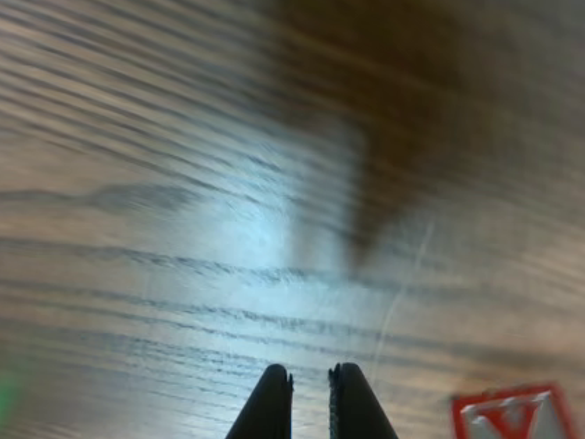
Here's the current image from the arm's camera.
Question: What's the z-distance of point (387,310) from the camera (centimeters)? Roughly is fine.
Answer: 11

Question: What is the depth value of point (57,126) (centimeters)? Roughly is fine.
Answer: 9

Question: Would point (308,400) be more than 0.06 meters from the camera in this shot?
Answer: yes

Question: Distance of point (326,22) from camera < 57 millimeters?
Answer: no

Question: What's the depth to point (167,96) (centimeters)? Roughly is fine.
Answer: 9

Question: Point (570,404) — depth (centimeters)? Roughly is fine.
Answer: 12

